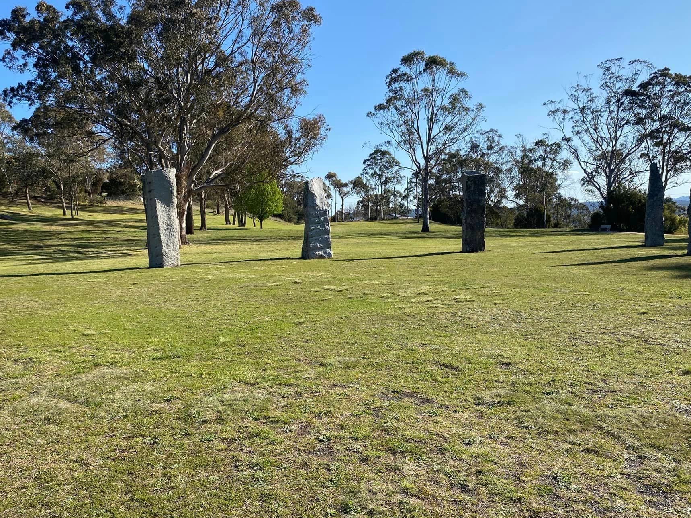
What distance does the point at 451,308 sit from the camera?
632cm

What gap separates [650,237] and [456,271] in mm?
8474

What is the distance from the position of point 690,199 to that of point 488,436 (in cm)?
1211

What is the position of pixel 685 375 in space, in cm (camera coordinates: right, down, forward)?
(240, 83, 355)

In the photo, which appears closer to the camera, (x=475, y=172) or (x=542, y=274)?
(x=542, y=274)

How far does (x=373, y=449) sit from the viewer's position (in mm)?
2623

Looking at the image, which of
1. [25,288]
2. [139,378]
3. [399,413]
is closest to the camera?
[399,413]

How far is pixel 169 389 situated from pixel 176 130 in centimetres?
2093

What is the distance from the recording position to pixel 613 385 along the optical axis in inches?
134

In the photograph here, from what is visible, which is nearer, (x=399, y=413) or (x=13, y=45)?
(x=399, y=413)

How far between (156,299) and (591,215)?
34986 mm

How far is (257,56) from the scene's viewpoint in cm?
2179

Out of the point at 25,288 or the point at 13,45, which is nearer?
the point at 25,288

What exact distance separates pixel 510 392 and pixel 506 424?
0.50 meters

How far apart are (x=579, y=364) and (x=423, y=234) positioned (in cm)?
2775

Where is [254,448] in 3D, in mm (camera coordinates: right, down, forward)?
(-497, 1033, 2650)

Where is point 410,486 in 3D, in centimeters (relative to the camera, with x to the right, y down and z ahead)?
(30, 105, 228)

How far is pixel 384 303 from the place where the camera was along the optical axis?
685 cm

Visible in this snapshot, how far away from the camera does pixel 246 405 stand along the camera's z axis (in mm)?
3233

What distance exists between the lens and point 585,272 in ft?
31.3

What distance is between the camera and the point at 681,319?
5.29 metres

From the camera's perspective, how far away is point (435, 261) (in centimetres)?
1317

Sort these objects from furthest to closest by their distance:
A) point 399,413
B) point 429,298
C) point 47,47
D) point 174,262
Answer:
point 47,47 > point 174,262 > point 429,298 > point 399,413
